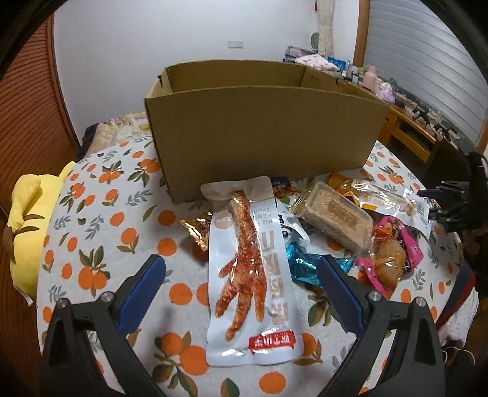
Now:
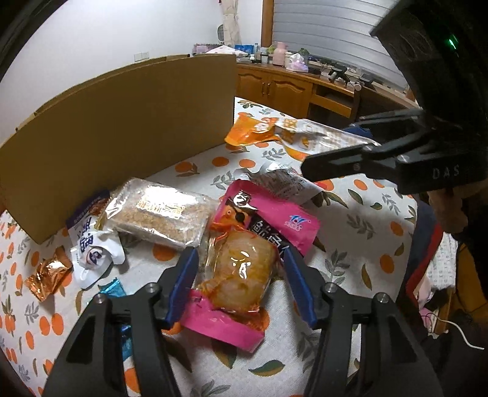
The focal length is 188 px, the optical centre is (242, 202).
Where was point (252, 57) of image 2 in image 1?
[343, 74]
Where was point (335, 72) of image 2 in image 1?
[418, 111]
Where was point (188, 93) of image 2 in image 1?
[359, 126]
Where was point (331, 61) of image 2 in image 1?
[415, 98]
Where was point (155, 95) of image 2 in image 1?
[344, 120]
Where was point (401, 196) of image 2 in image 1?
[456, 246]
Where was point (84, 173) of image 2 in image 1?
[270, 157]
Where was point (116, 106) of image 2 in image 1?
[321, 117]
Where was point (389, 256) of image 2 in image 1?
[443, 283]
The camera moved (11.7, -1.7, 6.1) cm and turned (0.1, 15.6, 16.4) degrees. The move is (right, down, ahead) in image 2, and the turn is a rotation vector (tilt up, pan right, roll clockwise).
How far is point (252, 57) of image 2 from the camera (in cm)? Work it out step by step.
In image 1: (343, 74)
Lens distortion: too large to triangulate
Depth by eye ≈ 137.6 cm
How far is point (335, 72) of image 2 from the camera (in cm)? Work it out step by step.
In image 1: (418, 111)
Lens distortion: too large to triangulate
Depth by eye ≈ 93.7 cm
